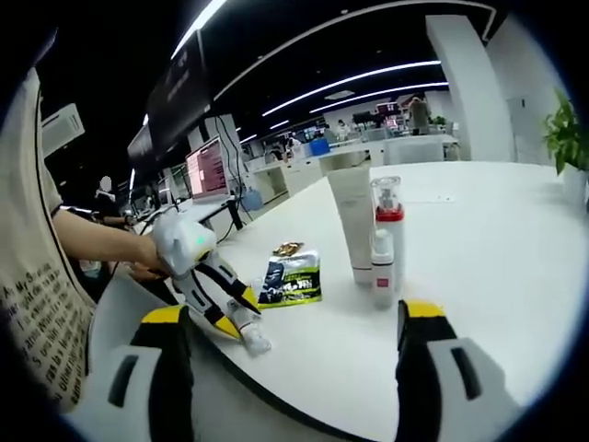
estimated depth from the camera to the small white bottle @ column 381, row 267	20.8cm
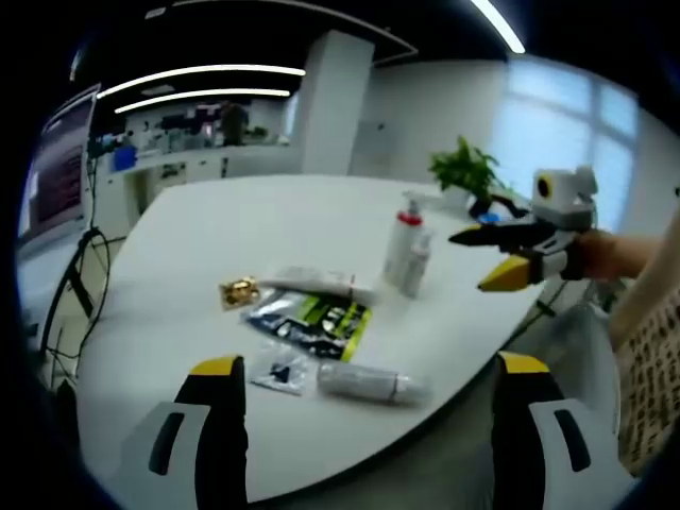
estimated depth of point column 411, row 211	35.7cm
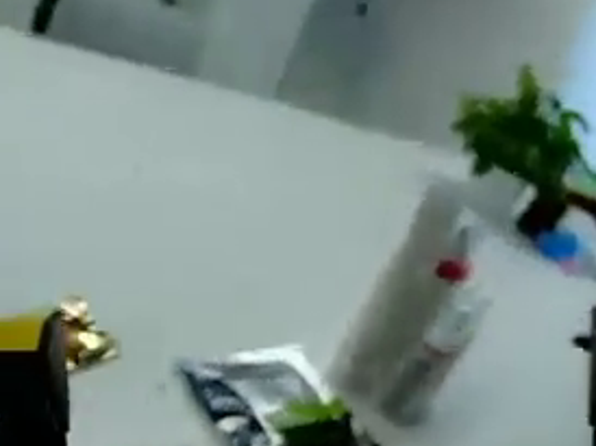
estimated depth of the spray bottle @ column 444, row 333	32.3cm
